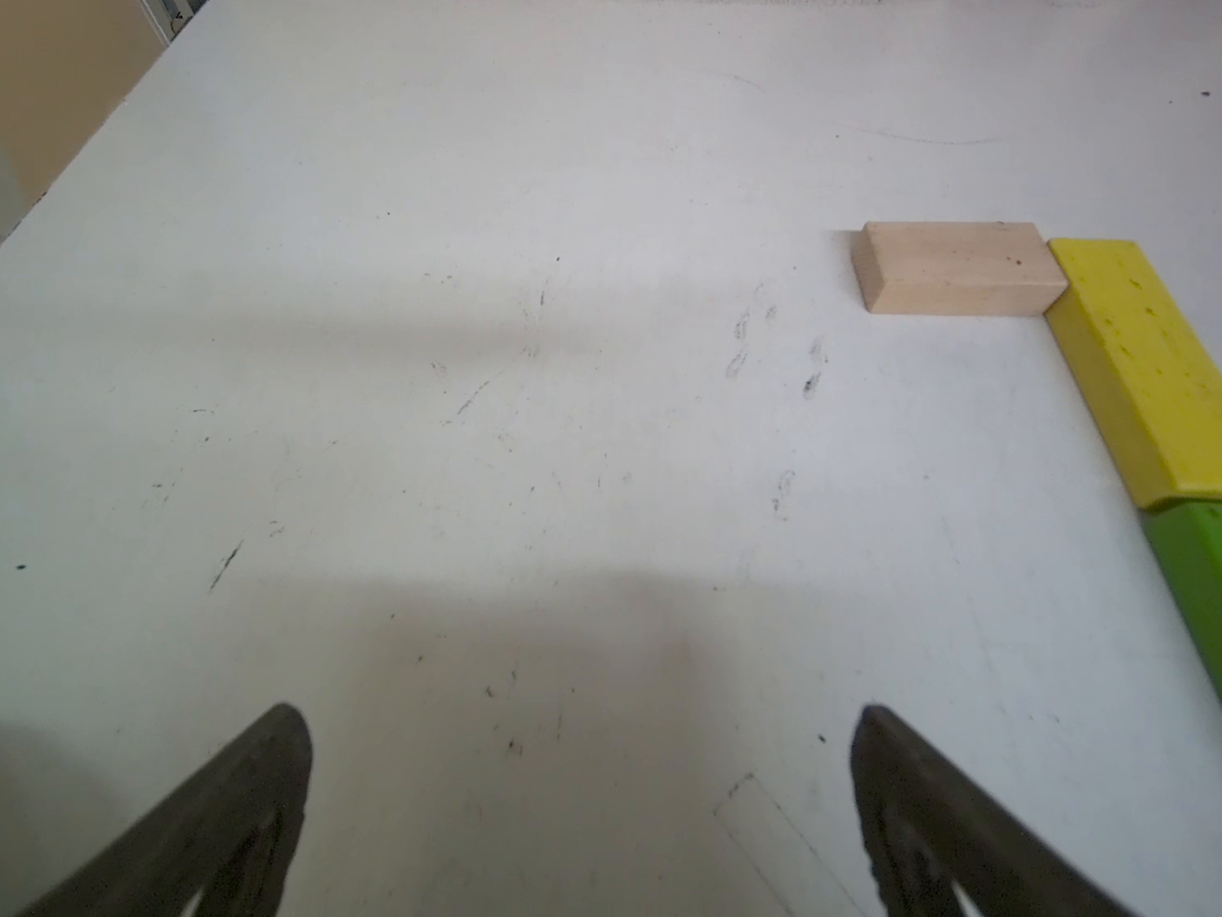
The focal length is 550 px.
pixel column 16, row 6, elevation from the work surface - 19mm
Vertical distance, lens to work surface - 145mm
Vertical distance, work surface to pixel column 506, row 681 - 0mm
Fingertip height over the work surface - 37mm
